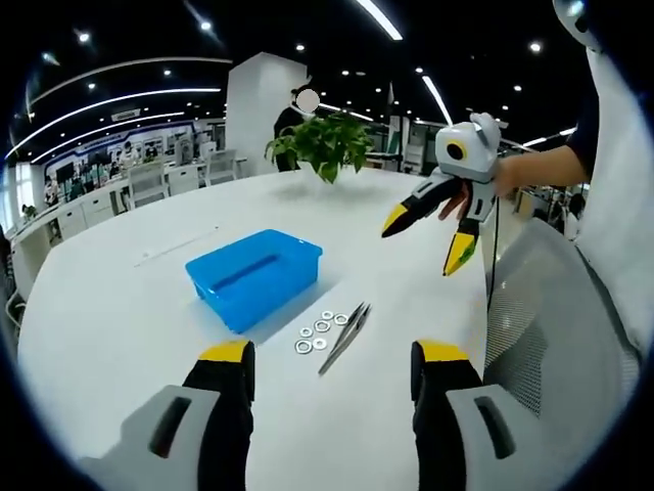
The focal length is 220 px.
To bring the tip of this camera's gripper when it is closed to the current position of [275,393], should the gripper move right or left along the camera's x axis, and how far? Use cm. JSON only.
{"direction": "left", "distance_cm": 5.5}

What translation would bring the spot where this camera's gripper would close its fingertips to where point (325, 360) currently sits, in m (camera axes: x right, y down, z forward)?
(-0.010, 0.059, 0.084)

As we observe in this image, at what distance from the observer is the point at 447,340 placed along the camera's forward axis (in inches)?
8.71

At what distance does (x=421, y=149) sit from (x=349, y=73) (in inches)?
105.07

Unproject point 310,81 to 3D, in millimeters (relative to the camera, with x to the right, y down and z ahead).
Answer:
(-406, -3113, 3189)

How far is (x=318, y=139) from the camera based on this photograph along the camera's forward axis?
2.189ft

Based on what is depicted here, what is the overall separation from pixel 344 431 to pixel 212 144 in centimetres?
386.5

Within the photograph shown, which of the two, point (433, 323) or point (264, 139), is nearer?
point (433, 323)

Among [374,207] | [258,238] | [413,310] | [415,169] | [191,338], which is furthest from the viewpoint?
[415,169]

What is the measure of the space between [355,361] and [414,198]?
20.8cm

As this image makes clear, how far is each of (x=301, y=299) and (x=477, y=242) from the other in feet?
1.612

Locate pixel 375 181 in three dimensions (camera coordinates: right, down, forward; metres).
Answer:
(0.251, -0.370, 1.178)

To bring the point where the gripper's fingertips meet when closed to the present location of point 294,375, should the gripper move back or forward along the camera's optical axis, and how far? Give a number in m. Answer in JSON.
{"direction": "forward", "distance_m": 0.064}

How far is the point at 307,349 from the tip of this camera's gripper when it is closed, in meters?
0.111

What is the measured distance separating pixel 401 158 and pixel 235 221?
1.883 m

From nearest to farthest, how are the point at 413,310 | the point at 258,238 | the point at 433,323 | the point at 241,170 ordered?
the point at 433,323, the point at 413,310, the point at 258,238, the point at 241,170

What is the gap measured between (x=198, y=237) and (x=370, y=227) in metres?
0.415

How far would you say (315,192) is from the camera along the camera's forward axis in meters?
0.832

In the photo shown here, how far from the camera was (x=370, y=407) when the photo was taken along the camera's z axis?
0.152 meters

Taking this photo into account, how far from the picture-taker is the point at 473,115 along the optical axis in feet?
0.609

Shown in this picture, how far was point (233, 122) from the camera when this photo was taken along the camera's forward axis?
293.6cm

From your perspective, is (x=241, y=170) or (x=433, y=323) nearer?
(x=433, y=323)

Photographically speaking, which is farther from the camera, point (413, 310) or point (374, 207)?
point (374, 207)

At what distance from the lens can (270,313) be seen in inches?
9.99

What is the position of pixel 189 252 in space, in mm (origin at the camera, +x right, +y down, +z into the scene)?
(-289, 12, 370)

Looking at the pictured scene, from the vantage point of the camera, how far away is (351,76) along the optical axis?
11.191 feet

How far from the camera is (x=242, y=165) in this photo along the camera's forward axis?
2.818 meters
